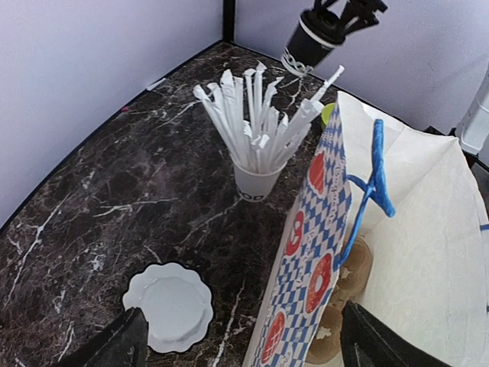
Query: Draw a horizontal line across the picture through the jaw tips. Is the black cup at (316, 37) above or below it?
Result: Above
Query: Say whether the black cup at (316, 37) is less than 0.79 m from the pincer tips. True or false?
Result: True
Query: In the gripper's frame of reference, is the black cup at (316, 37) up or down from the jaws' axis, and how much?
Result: Up: 0.155 m
